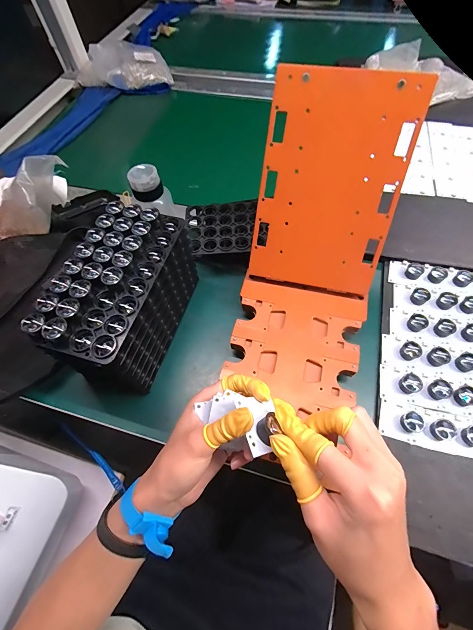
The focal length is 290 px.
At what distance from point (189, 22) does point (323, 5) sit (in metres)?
0.458

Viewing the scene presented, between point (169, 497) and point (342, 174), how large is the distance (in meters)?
0.377

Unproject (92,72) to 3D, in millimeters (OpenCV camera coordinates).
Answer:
(-372, -627, 742)

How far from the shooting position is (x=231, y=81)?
29.88 inches

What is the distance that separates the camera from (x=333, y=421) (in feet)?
0.699

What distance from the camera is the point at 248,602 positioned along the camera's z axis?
370 mm

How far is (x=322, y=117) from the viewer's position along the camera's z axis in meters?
0.313

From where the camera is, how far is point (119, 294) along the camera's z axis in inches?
11.90

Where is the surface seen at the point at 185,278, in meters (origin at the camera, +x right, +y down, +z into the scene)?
(-0.073, -0.052, 0.408)

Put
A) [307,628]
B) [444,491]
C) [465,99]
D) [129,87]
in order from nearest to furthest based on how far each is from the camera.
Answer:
[444,491] < [307,628] < [465,99] < [129,87]

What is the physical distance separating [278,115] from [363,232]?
166 millimetres

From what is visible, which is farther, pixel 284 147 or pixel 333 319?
pixel 333 319

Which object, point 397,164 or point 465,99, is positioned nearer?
point 397,164

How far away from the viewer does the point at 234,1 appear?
38.15 inches

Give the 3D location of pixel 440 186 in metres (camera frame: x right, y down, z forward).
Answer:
(0.359, -0.226, 0.504)

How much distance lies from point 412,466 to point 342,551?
182 mm

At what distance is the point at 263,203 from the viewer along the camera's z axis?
0.361 metres

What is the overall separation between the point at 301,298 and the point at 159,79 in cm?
72.9

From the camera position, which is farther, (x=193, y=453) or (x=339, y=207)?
(x=339, y=207)

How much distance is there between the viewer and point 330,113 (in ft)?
1.018

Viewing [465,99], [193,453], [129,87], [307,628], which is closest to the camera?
[193,453]

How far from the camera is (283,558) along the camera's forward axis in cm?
38.7

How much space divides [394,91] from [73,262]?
14.93 inches
